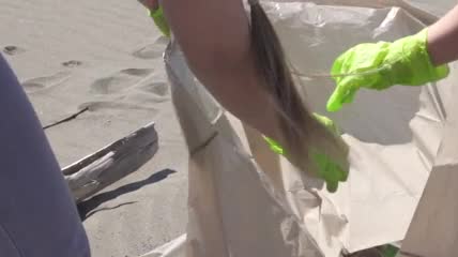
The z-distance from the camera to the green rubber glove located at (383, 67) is 263 cm.
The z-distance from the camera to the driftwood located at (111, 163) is 352 cm.
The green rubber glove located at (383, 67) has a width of 8 cm.
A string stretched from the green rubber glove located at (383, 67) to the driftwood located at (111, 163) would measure 110 cm.
